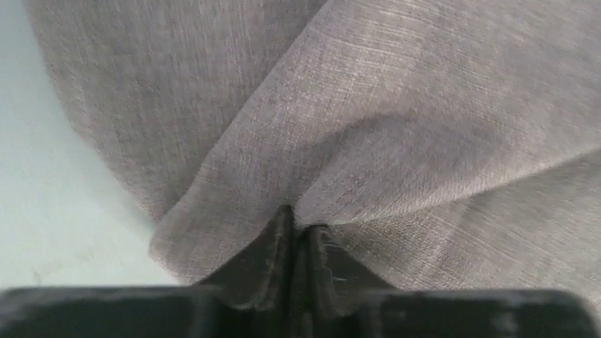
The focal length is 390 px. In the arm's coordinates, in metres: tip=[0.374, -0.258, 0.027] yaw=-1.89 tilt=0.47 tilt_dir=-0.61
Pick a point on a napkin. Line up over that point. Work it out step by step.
Napkin: pixel (388, 94)
Going straight down, the gripper lands at: (298, 217)
Gap right in the image ≈ 0.029 m
Gap up in the image ≈ 0.051 m
Image right, in the arm's axes = (cos(yaw), sin(yaw)) = (cos(-1.89), sin(-1.89)) = (-0.314, -0.949)
Image up, in the arm's axes = (-sin(yaw), cos(yaw)) = (0.949, -0.314)
Move = gap right × image right + gap up × image up = 0.029 × (-0.314, -0.949) + 0.051 × (0.949, -0.314) = (0.039, -0.044) m
Target = tip + move = (0.374, -0.258) + (0.039, -0.044) = (0.413, -0.302) m
Length of the move = √(0.039² + (-0.044)²) = 0.059 m
Lined up before moving (within 0.02 m)? 0.059 ≥ 0.02, so no
